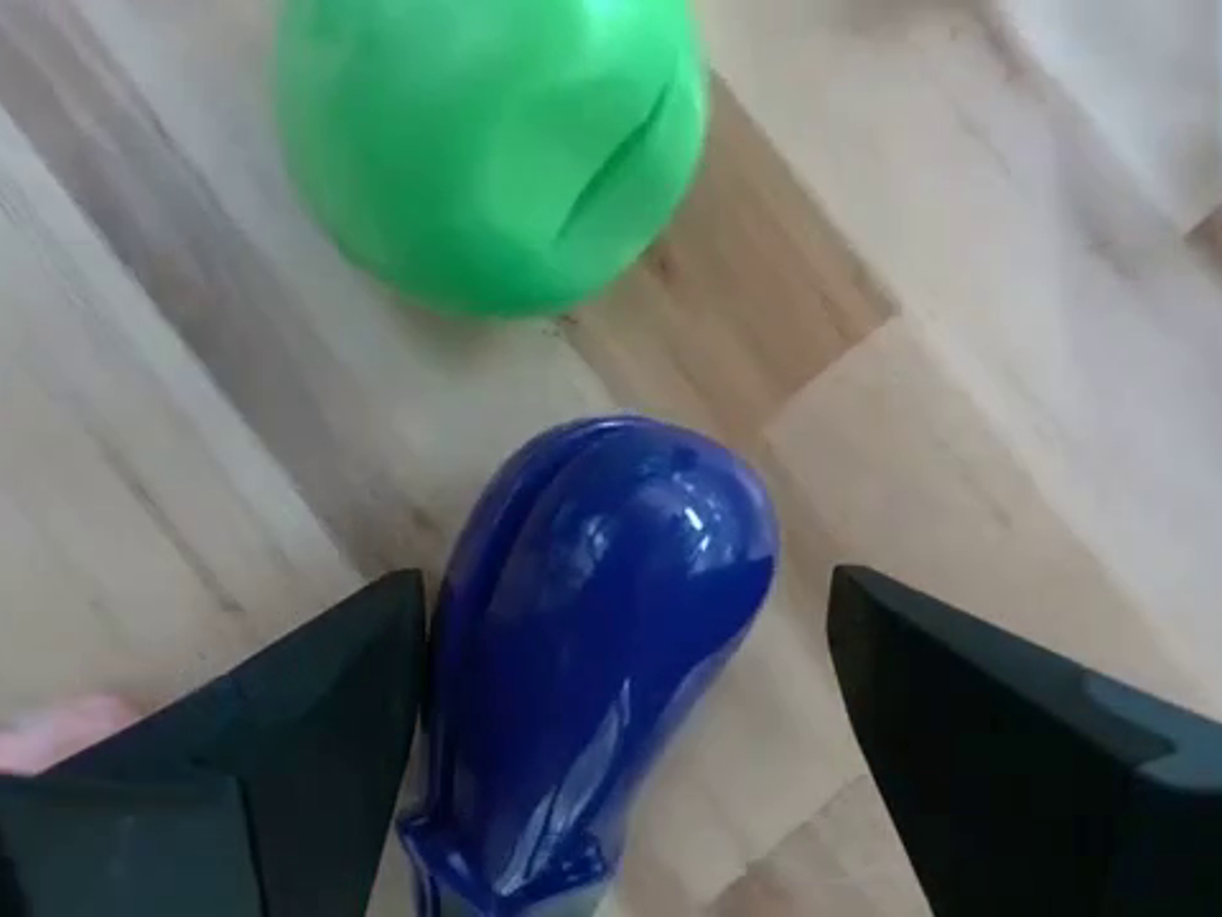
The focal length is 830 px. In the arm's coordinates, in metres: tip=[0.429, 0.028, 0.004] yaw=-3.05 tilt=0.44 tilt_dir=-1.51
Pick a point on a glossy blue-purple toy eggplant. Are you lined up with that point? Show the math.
Glossy blue-purple toy eggplant: pixel (594, 625)
Spot straight below the gripper: (636, 605)
Offset right in the picture ≈ -0.006 m
Offset up in the picture ≈ 0.000 m
Picture right, in the arm's axes = (cos(yaw), sin(yaw)) = (cos(-3.05), sin(-3.05)) = (-0.996, -0.091)
Picture up, in the arm's axes = (-sin(yaw), cos(yaw)) = (0.091, -0.996)
Move = offset right × picture right + offset up × picture up = -0.006 × (-0.996, -0.091) + 0.000 × (0.091, -0.996) = (0.006, 0.001) m
Goal = tip + move = (0.429, 0.028) + (0.006, 0.001) = (0.435, 0.029) m
Length of the move = √(0.006² + 0.001²) = 0.006 m
Lined up (within 0.02 m)? 0.006 < 0.02, so yes
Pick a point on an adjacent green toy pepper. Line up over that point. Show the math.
Adjacent green toy pepper: pixel (495, 138)
Spot straight below the gripper: (636, 605)
Offset right in the picture ≈ -0.017 m
Offset up in the picture ≈ 0.049 m
Picture right, in the arm's axes = (cos(yaw), sin(yaw)) = (cos(-3.05), sin(-3.05)) = (-0.996, -0.091)
Picture up, in the arm's axes = (-sin(yaw), cos(yaw)) = (0.091, -0.996)
Move = offset right × picture right + offset up × picture up = -0.017 × (-0.996, -0.091) + 0.049 × (0.091, -0.996) = (0.021, -0.047) m
Goal = tip + move = (0.429, 0.028) + (0.021, -0.047) = (0.450, -0.019) m
Length of the move = √(0.021² + (-0.047)²) = 0.051 m
Lined up before moving (within 0.02 m)? 0.051 ≥ 0.02, so no
